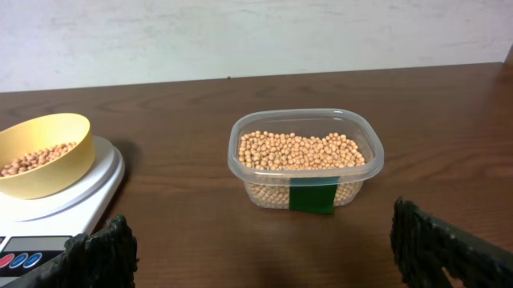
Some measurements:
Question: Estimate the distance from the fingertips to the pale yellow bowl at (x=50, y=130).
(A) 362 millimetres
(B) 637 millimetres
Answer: A

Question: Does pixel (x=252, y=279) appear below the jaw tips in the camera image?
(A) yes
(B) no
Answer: A

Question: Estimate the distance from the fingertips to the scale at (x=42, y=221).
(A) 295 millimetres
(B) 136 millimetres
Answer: A

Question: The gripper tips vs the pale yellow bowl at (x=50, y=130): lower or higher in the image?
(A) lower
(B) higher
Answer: A

